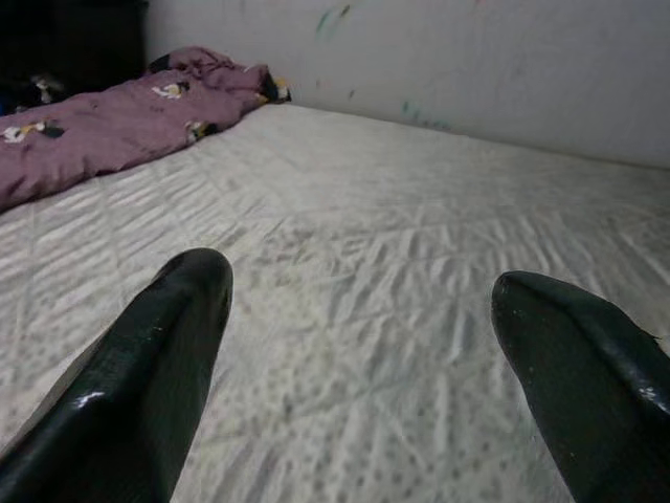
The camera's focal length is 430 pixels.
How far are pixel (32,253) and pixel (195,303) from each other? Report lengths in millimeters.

About 599 millimeters apart.

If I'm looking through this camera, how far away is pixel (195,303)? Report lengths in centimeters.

About 7.6 centimeters.

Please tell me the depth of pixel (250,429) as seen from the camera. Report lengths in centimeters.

The depth is 35.7 centimeters.

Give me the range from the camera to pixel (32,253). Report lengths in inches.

The depth is 21.6 inches.

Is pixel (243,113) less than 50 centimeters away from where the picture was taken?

nope

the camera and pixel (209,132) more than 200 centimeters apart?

nope

